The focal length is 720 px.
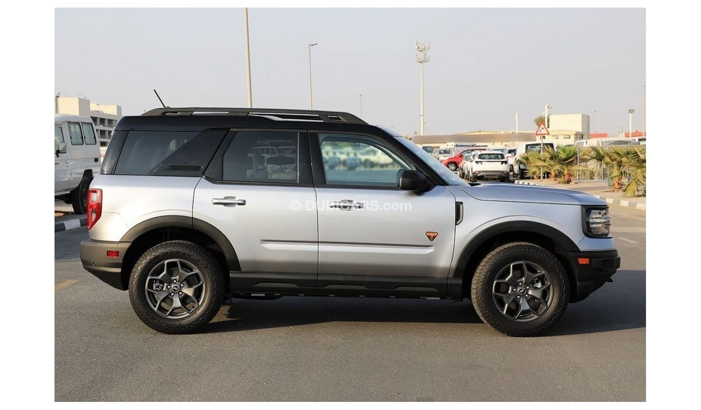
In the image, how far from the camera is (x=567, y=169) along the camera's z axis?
29766 mm

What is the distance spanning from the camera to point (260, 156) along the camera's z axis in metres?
6.14

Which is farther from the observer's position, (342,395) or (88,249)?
(88,249)

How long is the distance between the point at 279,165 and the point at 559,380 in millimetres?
2806

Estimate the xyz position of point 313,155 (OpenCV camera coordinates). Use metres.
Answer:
(-0.32, -0.42, 6.09)

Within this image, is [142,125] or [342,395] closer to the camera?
[342,395]

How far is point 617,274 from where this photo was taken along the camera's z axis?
8.88m

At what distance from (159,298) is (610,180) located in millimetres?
20958

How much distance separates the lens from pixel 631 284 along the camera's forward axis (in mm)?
8234

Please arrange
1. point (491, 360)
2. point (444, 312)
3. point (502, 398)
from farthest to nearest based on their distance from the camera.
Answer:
point (444, 312) > point (491, 360) > point (502, 398)

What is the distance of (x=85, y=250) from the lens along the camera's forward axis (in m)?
6.21

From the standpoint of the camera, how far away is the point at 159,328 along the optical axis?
6.05 meters

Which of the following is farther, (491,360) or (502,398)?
(491,360)

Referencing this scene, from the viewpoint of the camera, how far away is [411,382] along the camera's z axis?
4789mm

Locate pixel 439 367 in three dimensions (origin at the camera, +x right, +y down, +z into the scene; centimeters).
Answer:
(63, 116, 514)

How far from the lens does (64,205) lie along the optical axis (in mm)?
19766

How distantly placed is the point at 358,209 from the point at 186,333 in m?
1.80

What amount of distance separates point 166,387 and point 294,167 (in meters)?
2.17

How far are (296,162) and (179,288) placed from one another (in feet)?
4.72

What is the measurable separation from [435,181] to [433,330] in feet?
4.28

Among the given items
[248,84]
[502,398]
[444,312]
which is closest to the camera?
[502,398]

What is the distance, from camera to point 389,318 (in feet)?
22.1

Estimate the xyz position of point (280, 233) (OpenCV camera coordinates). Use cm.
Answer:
(-58, 24, 595)
